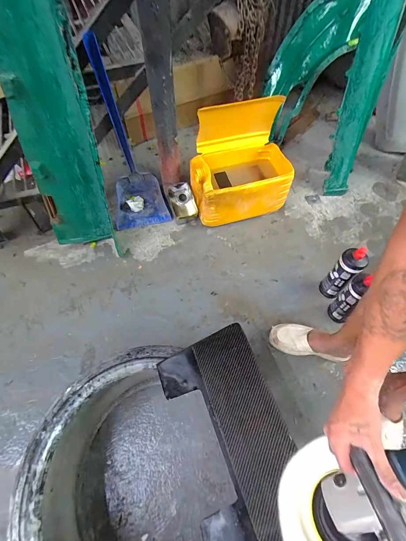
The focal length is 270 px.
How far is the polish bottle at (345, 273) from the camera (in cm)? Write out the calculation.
Edges: (320, 293), (366, 247)
Real span ≈ 23.2 cm
Span in pixels = √((366 − 320)² + (293 − 247)²) = 65 px
Distance = focal length × real span / span in pixels = 270 × 23.2 / 65 = 96.4 cm
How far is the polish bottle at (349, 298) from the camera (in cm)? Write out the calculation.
Edges: (365, 274), (331, 320)
Real span ≈ 19.5 cm
Span in pixels = √((365 − 331)² + (320 − 274)²) = 57 px
Distance = focal length × real span / span in pixels = 270 × 19.5 / 57 = 92.4 cm
